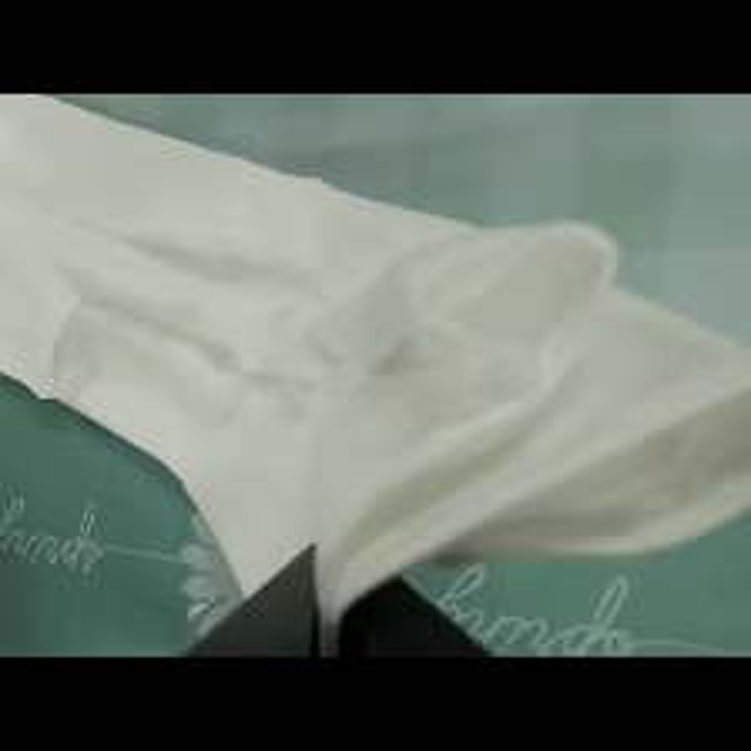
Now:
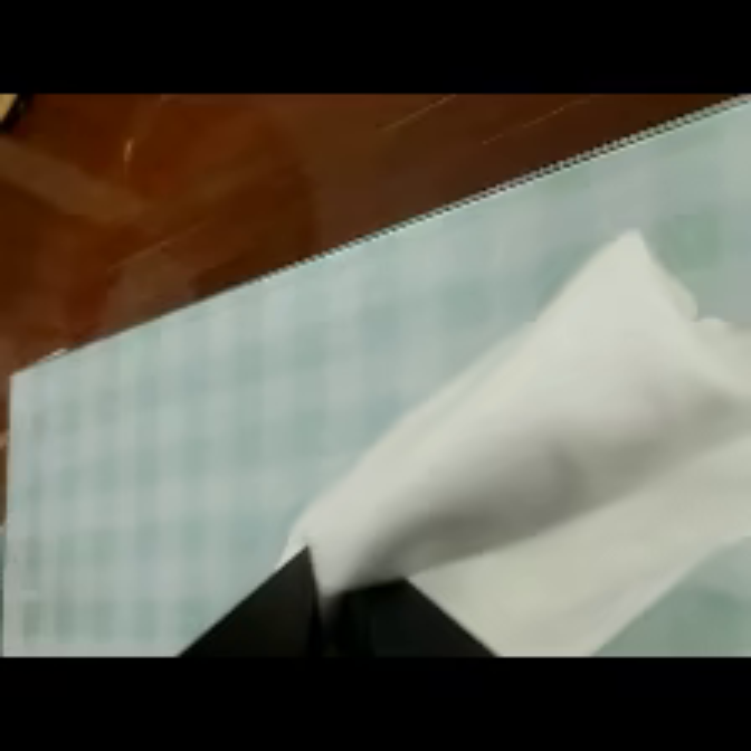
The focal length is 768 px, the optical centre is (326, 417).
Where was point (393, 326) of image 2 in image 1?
out of view
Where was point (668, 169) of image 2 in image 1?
out of view
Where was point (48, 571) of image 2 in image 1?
out of view
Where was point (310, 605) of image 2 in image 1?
on the gripper
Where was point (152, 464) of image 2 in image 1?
out of view
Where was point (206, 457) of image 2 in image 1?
out of view
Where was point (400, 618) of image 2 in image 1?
on the gripper
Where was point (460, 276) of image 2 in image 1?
out of view
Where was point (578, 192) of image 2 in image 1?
out of view
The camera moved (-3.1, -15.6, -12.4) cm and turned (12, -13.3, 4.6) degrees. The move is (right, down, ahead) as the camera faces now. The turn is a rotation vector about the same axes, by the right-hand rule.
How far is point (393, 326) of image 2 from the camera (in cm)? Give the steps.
Match in image 1: out of view, so can't triangulate
Depth by eye: about 62.4 cm
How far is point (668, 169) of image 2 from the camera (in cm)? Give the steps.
Match in image 1: out of view, so can't triangulate
Depth by eye: about 49.2 cm
